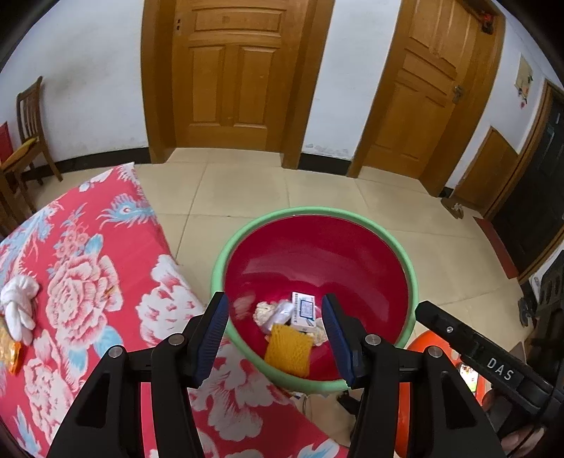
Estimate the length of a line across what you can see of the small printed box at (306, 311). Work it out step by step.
Actual size ≈ 4.4 cm
Edge pixels: (293, 311), (315, 312)
Size in pixels = √((315 - 293)² + (312 - 311)²) = 22 px
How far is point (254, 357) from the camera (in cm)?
17.3
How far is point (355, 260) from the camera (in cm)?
33.9
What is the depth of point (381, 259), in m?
0.290
